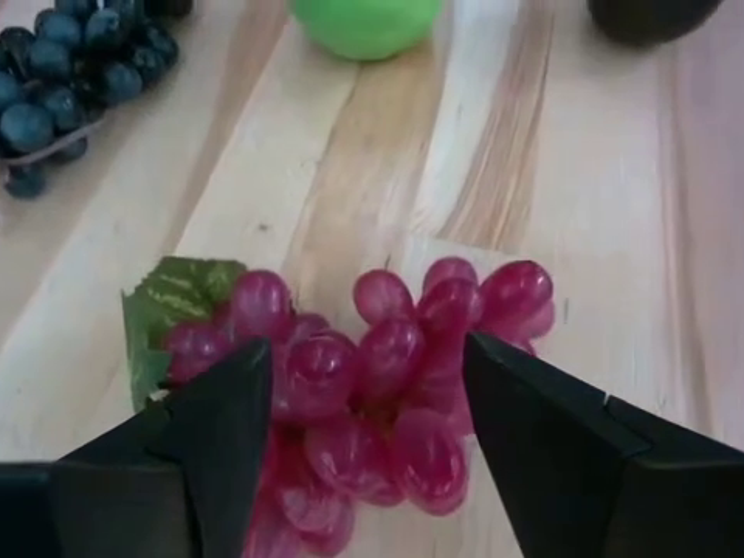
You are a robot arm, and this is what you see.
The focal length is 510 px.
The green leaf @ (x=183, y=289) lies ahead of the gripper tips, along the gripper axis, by 3.6 cm.
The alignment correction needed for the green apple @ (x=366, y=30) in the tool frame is 0.4 cm to the right and 7.7 cm up.
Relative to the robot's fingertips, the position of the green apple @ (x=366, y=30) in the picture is higher.
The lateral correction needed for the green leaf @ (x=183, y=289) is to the left.
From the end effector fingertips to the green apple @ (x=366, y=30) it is 15.6 cm.
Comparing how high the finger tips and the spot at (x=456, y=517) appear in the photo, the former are higher.
